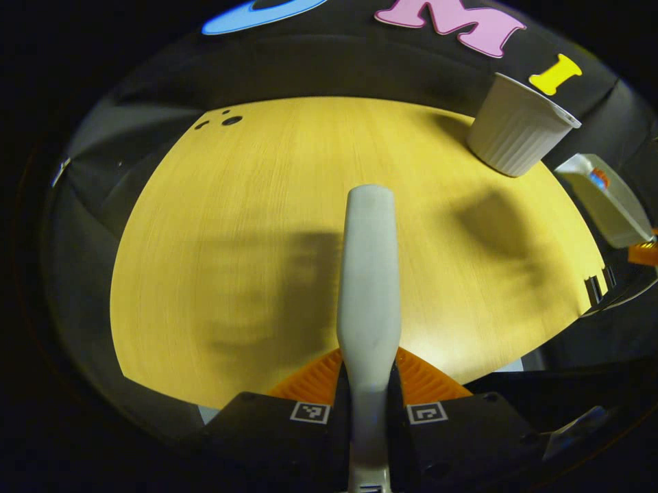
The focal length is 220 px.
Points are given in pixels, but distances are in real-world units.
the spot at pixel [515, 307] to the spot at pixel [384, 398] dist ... 25.5 centimetres
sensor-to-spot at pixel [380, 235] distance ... 13.1 centimetres
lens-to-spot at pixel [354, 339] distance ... 10.3 centimetres
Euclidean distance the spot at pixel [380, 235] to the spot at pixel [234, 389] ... 23.1 centimetres
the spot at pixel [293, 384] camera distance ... 9.3 centimetres
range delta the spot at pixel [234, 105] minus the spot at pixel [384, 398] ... 41.1 centimetres
